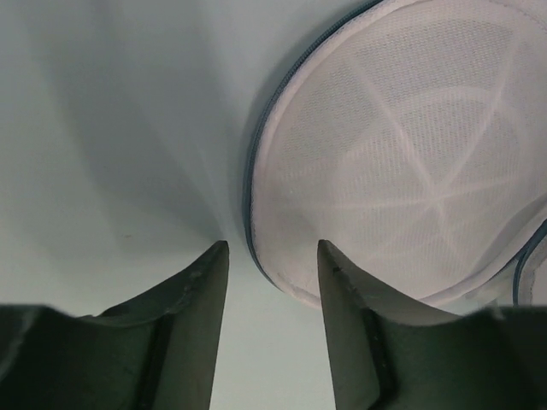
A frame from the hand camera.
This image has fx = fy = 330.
1. Find the depth of pixel 249,131.
From where the picture was taken, pixel 249,131 is about 12.9cm away.
2. How far is pixel 485,184 from where the picture was taken?
Seen from the camera, pixel 485,184 lies at a depth of 15.4cm.
3. Estimate the distance between the camera and pixel 32,231.
Along the camera's viewing axis, pixel 32,231 is 12.6cm out.
4. Where along the depth axis is pixel 26,63, counting from the camera?
Judging by eye, pixel 26,63 is 10.2cm from the camera.
